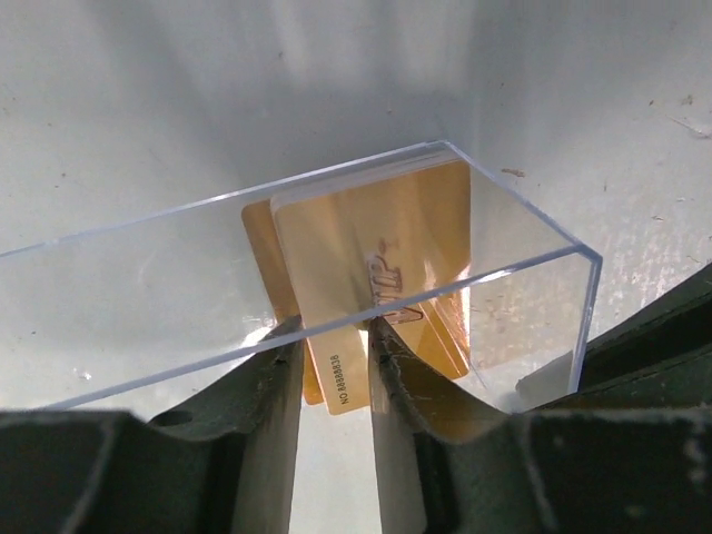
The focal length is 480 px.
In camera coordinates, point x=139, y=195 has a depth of 14.2 cm.
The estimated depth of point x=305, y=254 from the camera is 13.3 cm.
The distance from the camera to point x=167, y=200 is 14.3 cm.
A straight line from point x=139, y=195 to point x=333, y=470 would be 16.3 cm long.
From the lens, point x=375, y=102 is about 13.0 cm away.
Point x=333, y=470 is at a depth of 23.6 cm.
